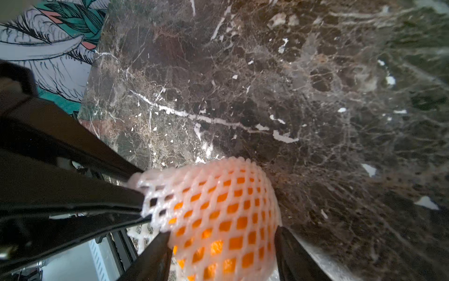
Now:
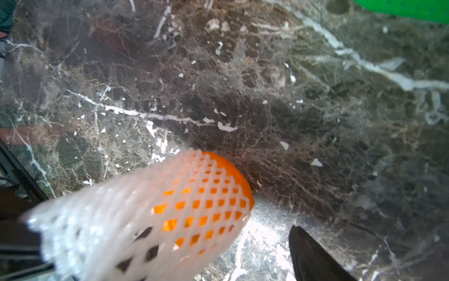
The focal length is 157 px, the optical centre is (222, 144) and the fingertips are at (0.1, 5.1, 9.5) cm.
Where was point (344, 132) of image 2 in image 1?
out of view
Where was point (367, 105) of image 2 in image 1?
out of view
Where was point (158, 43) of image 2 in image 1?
[215, 44]
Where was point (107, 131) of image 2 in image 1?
[158, 130]
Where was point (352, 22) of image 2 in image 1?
out of view
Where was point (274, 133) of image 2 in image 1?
[353, 152]
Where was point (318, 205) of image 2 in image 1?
[426, 267]
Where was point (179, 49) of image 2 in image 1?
[236, 49]
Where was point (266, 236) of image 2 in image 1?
out of view
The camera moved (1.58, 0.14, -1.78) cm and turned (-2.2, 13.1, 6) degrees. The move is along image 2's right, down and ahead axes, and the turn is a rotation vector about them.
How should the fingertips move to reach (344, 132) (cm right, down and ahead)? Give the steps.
In image 1: out of view, so can't triangulate
Depth by eye: about 12.4 cm
Right of the camera = (x - centre x) * depth / focal length = (344 - 222) * 12.4 / 157 = 9.6 cm
Down from the camera = (y - centre y) * depth / focal length = (132 - 144) * 12.4 / 157 = -0.9 cm
Offset = (right, down, depth) - fingertips = (9.6, -0.9, 12.4) - (0.1, 5.1, 9.5) = (9.5, -6.0, 2.9) cm
Would closing now pinch that exact spot? no
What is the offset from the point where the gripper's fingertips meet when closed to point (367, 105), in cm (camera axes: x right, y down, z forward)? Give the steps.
In image 1: out of view, so can't triangulate
Depth by eye: about 11.9 cm
Right of the camera: about 11.0 cm
Down from the camera: about -2.7 cm
Offset = (right, down, depth) - fingertips = (11.0, -2.7, 11.9) - (0.1, 5.1, 9.5) = (10.9, -7.8, 2.4) cm
Would closing now pinch that exact spot? no
